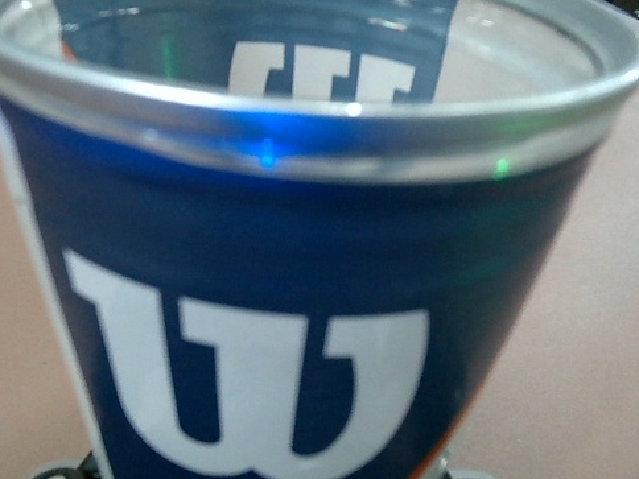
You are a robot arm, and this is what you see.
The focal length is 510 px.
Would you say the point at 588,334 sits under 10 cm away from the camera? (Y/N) N
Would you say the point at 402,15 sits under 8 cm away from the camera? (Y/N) N
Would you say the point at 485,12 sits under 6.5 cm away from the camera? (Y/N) N
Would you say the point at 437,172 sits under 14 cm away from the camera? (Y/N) Y
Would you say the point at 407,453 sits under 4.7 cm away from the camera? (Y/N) N
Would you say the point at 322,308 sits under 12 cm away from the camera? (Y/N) Y
